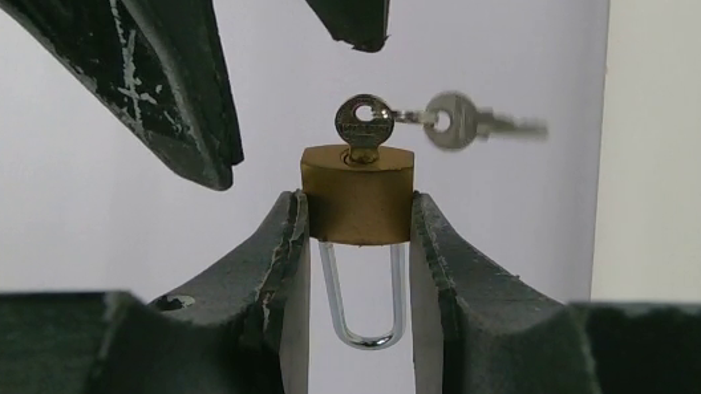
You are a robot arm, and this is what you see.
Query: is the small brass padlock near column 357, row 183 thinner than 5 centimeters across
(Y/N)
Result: Y.
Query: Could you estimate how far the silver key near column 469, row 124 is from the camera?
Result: 13.8 centimeters.
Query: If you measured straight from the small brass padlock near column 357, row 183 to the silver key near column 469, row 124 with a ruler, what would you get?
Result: 3.3 centimeters.
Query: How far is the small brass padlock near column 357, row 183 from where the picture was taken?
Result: 13.3 centimeters.
